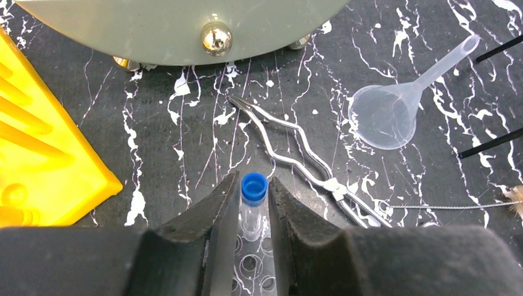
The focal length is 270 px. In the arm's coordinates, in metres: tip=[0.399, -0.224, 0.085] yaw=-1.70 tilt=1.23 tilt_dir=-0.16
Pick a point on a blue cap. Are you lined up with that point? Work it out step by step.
Blue cap: at (255, 185)
Where the gripper would land, going straight down: (252, 182)
Error right in the image ≈ 0.001 m
Error up in the image ≈ -0.005 m
Image right, in the arm's axes = (cos(yaw), sin(yaw)) = (cos(-1.70), sin(-1.70)) = (-0.129, -0.992)
Image up, in the arm's axes = (-sin(yaw), cos(yaw)) = (0.992, -0.129)
Move = error right × image right + error up × image up = 0.001 × (-0.129, -0.992) + (-0.005) × (0.992, -0.129) = (-0.005, 0.000) m
Goal = tip + move = (0.399, -0.224) + (-0.005, 0.000) = (0.394, -0.224) m
Distance to move = √((-0.005)² + 0.000²) = 0.005 m
Lined up (within 0.02 m)? 0.005 < 0.02, so yes
